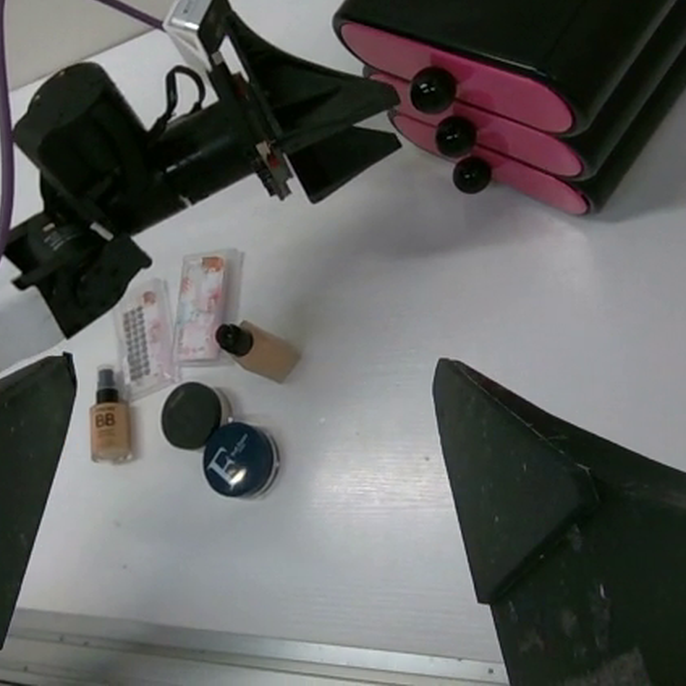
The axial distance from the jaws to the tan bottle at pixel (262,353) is 22.1 cm.
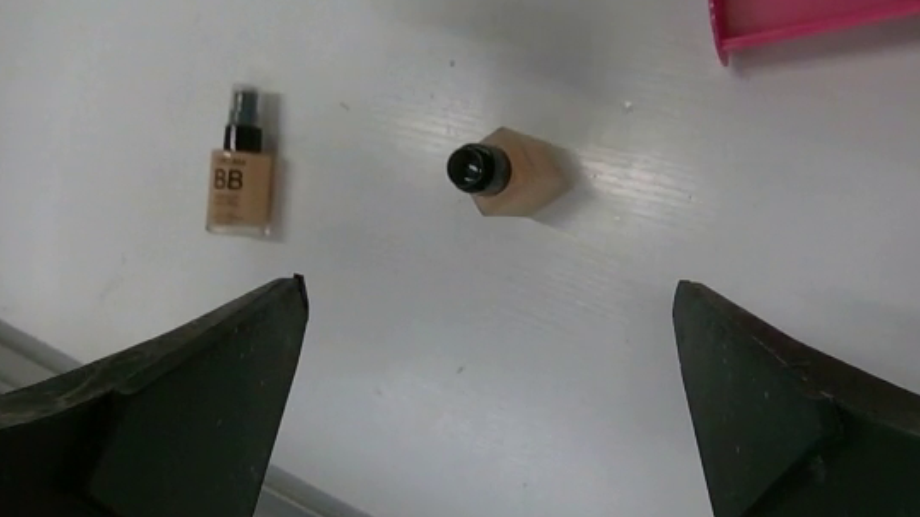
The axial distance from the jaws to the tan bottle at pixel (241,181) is 19.7 cm.
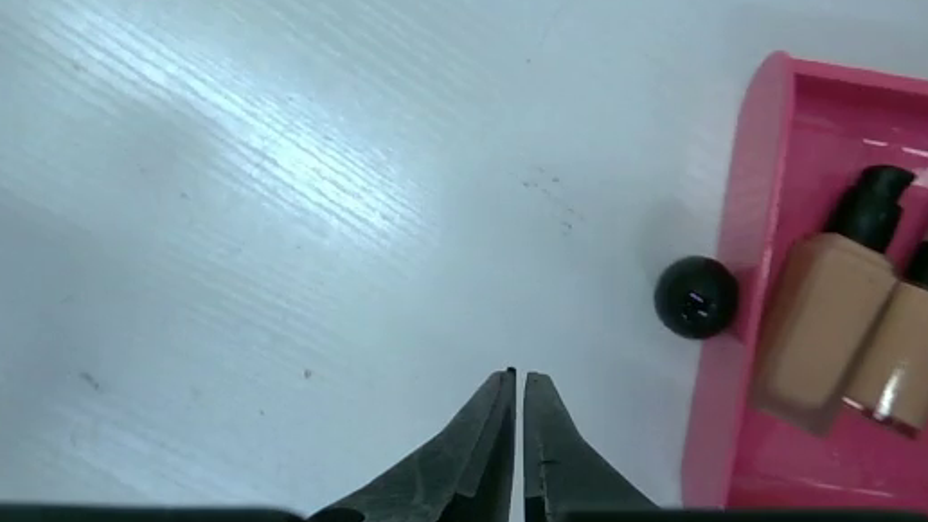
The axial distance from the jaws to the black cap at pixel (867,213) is 10.4 cm.
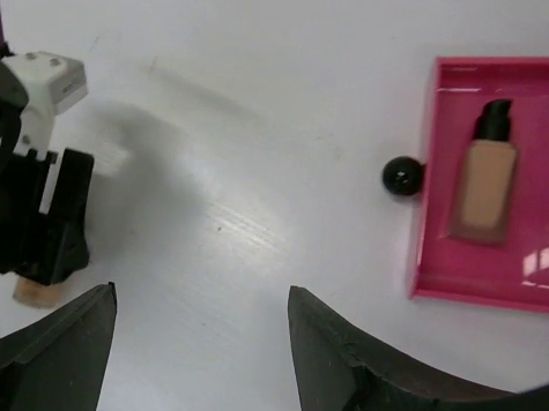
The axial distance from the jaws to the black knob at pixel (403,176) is 16.2 cm.
